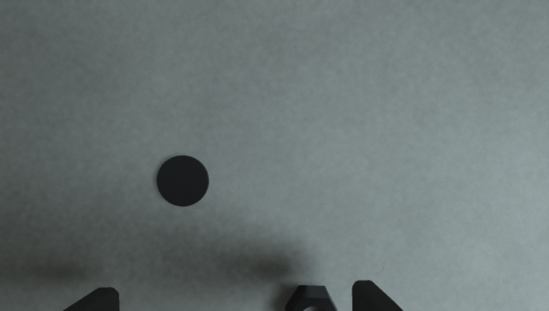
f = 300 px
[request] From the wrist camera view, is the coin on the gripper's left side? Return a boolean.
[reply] true
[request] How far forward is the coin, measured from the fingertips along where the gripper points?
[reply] Looks like 0.024 m.
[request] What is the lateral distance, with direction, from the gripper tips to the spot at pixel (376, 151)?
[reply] 0.056 m right, more or less.
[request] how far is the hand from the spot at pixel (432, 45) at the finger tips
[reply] Something like 0.125 m.
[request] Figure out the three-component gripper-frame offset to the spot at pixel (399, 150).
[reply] 0.065 m right, 0.051 m up and 0.024 m forward to reach the spot at pixel (399, 150).
